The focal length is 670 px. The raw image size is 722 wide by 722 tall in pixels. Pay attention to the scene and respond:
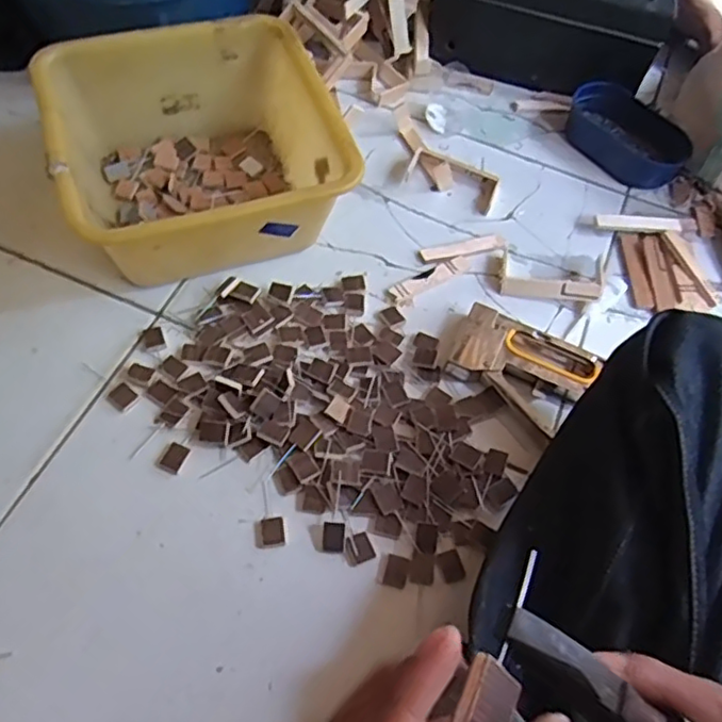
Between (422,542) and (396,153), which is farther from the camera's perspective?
(396,153)

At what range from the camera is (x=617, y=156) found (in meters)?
0.80

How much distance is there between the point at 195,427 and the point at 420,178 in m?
0.40

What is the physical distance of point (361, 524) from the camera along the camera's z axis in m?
0.56

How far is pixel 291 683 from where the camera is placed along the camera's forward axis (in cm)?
49.9

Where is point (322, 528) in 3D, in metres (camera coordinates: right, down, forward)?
(-0.032, 0.140, 0.555)

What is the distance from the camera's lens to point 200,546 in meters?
0.54

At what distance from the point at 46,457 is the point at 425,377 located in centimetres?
34.5

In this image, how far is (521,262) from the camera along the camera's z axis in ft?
2.41

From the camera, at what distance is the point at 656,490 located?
1.425ft

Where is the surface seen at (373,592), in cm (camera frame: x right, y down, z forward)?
(1.0, 18.8, 53.9)

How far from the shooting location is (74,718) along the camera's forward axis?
1.547ft

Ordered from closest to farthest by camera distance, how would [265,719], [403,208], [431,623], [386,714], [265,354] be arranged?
[386,714] < [265,719] < [431,623] < [265,354] < [403,208]

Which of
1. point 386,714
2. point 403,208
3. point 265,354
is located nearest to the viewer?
point 386,714

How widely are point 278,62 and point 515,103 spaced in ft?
1.04

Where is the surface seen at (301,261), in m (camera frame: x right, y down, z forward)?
(-0.062, -0.104, 0.698)

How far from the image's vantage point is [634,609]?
413 millimetres

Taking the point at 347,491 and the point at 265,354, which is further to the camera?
the point at 265,354

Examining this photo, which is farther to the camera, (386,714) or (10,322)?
(10,322)

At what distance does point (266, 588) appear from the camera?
531mm

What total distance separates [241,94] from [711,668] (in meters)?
0.69

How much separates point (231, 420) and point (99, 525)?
136 mm

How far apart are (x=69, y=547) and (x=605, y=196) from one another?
0.69 metres
